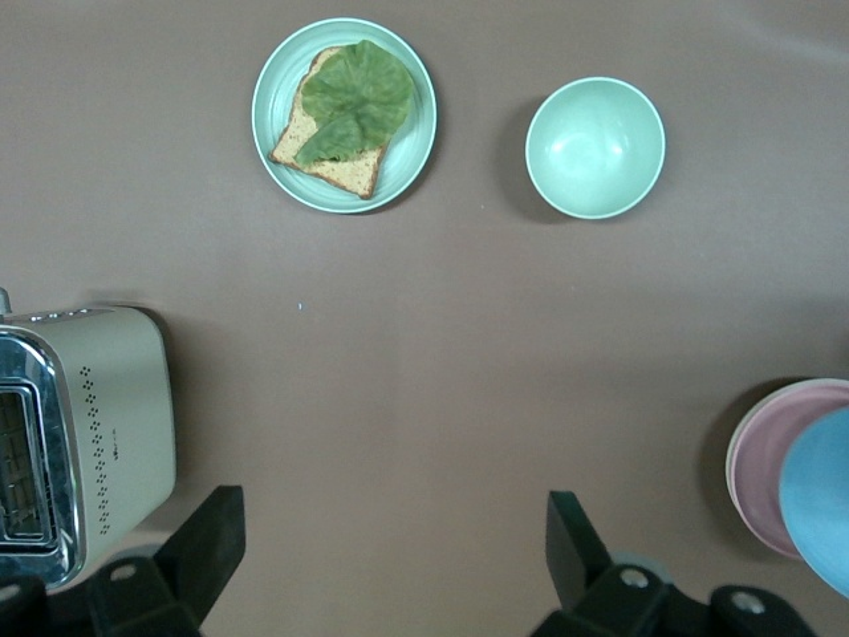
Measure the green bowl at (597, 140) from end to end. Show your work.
Physical size ≈ 13.6 cm
Edges: (595, 77), (595, 218)
Size in the image = 218 − 77 = 141 px
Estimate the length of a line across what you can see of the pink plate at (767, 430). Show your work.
Physical size ≈ 17.5 cm
Edges: (754, 532), (803, 381)
Size in the image = √((803 − 754)² + (532 − 381)²) = 159 px
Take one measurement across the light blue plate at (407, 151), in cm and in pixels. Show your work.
Physical size ≈ 19.7 cm
Edges: (252, 116), (435, 116)
Size in the image = 435 − 252 = 183 px
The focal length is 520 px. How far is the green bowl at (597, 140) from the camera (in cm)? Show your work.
Distance = focal length × physical size ÷ size in the image = 520 × 13.6 ÷ 141 = 50.2 cm
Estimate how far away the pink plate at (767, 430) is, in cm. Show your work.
Distance = focal length × physical size ÷ size in the image = 520 × 17.5 ÷ 159 = 57.2 cm
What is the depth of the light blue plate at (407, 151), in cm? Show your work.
Distance = focal length × physical size ÷ size in the image = 520 × 19.7 ÷ 183 = 56.0 cm
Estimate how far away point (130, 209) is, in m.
0.591
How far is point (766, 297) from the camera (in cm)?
55.8
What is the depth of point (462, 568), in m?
0.627
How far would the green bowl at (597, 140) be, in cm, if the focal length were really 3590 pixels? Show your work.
Distance = focal length × physical size ÷ size in the image = 3590 × 13.6 ÷ 141 = 346.3 cm
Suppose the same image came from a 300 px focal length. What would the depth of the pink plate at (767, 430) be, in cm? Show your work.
Distance = focal length × physical size ÷ size in the image = 300 × 17.5 ÷ 159 = 33.0 cm
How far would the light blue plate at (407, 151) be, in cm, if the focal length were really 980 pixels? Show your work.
Distance = focal length × physical size ÷ size in the image = 980 × 19.7 ÷ 183 = 105.5 cm
